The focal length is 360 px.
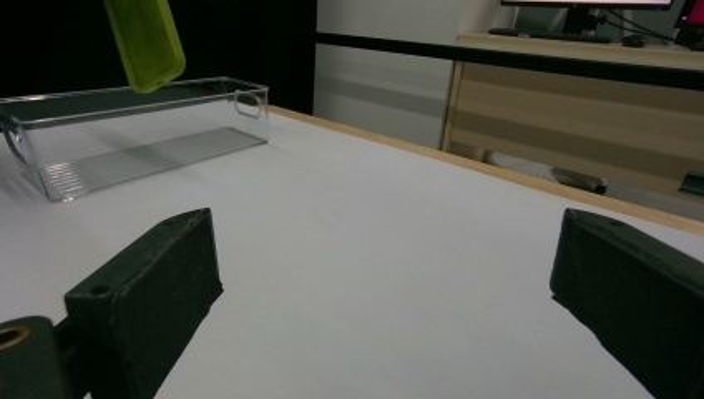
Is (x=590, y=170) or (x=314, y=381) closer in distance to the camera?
(x=314, y=381)

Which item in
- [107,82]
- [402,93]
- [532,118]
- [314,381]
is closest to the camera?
[314,381]

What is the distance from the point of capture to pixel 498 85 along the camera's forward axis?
137.0 cm

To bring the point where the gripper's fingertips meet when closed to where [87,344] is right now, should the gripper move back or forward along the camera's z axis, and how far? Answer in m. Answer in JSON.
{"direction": "back", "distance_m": 0.056}

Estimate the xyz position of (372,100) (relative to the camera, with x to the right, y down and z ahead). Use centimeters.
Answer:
(10.1, -46.4, 170.0)

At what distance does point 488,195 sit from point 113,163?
0.380 metres

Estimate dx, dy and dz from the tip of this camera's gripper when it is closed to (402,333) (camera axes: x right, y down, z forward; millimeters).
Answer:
(21, 72, 98)

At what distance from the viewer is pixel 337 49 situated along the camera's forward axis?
1.730 m

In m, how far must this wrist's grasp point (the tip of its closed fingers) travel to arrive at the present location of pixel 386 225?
0.207

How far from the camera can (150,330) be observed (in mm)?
63

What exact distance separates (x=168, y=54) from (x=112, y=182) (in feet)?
0.469

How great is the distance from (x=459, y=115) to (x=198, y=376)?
1.499 meters

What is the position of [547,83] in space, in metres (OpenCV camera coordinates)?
(0.693, -0.408, 1.271)

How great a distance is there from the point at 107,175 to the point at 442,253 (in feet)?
1.056

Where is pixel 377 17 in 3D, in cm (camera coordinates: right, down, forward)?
(11.3, -77.2, 152.9)

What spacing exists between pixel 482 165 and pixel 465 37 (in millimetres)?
1056

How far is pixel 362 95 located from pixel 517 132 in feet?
2.343

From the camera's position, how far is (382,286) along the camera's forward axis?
245mm

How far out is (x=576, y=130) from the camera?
4.173 feet

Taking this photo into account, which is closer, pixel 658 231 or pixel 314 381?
pixel 314 381

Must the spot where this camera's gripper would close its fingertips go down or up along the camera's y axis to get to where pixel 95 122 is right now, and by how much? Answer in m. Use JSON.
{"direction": "up", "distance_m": 0.075}

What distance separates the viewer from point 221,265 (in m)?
0.256

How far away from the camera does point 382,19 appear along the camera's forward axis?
1.519 meters

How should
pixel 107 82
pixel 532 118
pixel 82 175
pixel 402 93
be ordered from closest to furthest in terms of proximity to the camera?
pixel 82 175
pixel 107 82
pixel 532 118
pixel 402 93

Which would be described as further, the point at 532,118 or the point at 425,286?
the point at 532,118

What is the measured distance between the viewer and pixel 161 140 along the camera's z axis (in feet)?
1.236

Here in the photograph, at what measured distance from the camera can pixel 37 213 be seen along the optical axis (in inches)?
11.89
